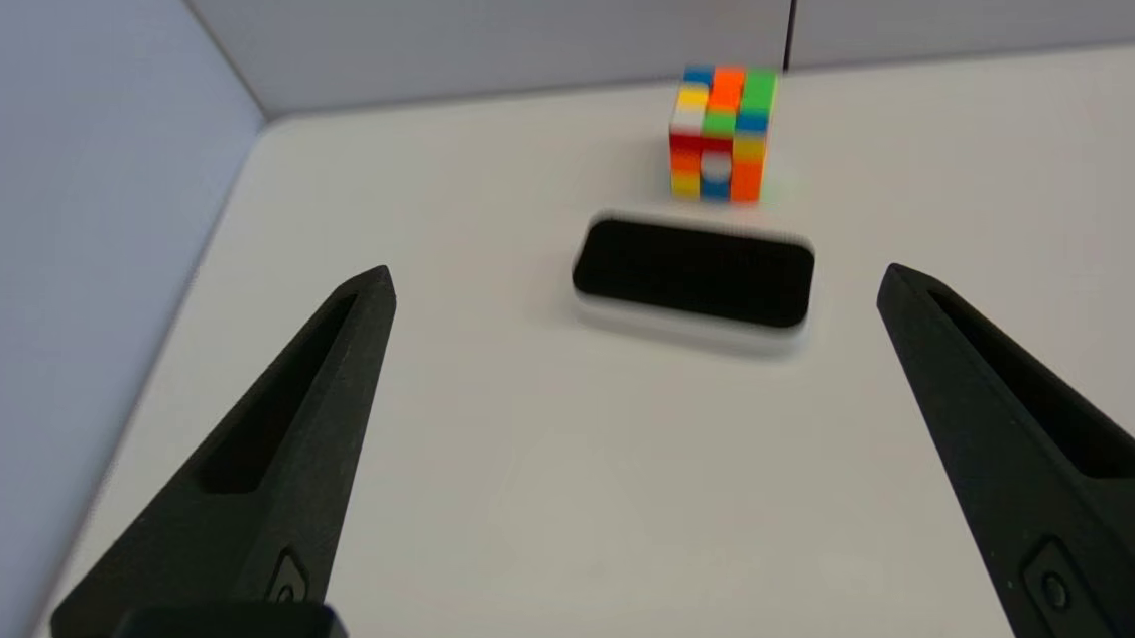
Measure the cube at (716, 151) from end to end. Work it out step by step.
Real size ≈ 8.0 cm
Edge pixels: (709, 199), (729, 67)
Size in pixels = √((729 − 709)² + (199 − 67)²) = 134 px
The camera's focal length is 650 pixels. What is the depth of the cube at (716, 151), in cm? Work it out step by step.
Depth = focal length × real size / size in pixels = 650 × 8.0 / 134 = 38.8 cm
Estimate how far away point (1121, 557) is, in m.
0.07
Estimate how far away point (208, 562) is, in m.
0.06
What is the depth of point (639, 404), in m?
0.35
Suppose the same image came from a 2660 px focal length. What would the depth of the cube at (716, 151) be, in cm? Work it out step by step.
Depth = focal length × real size / size in pixels = 2660 × 8.0 / 134 = 158.8 cm
